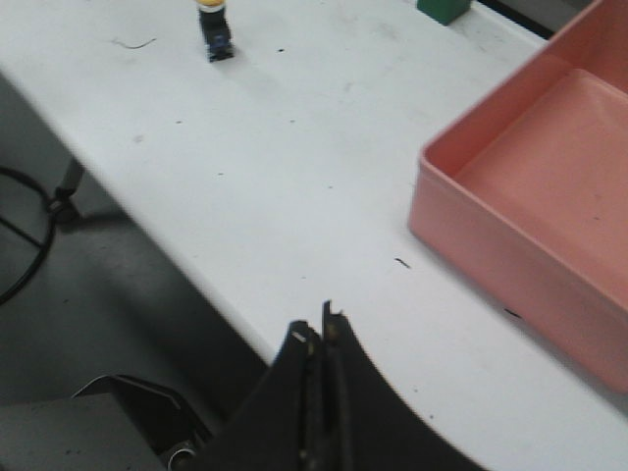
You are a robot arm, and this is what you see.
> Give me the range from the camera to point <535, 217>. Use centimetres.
44.4
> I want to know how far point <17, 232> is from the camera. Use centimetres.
121.1
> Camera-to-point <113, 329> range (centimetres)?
113.4
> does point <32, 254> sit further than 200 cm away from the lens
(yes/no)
no
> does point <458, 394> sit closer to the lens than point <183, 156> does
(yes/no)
yes
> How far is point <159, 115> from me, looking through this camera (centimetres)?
50.1
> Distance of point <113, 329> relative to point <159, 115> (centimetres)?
78.8
